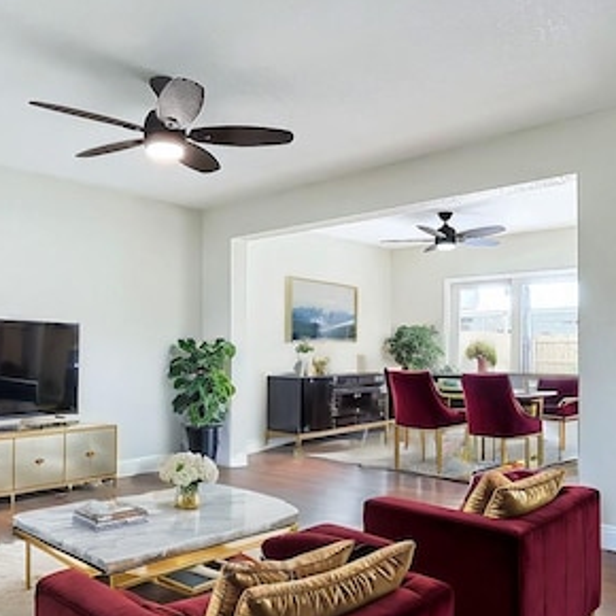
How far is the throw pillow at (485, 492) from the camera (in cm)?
229.1
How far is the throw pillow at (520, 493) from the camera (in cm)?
216.2
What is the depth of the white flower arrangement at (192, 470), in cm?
327.3
